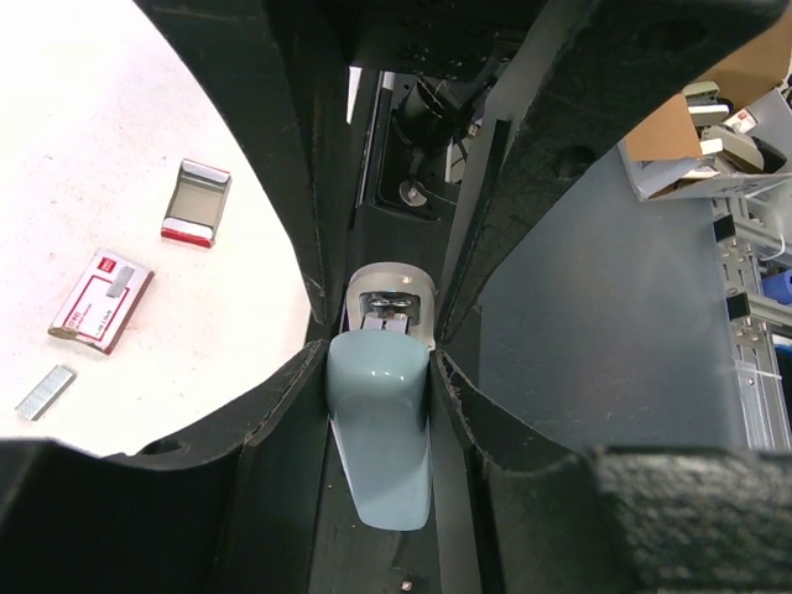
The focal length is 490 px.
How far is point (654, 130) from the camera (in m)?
0.545
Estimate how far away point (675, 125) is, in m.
0.533
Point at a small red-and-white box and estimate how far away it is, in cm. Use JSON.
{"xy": [94, 314], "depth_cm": 33.6}
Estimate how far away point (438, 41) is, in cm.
11.5
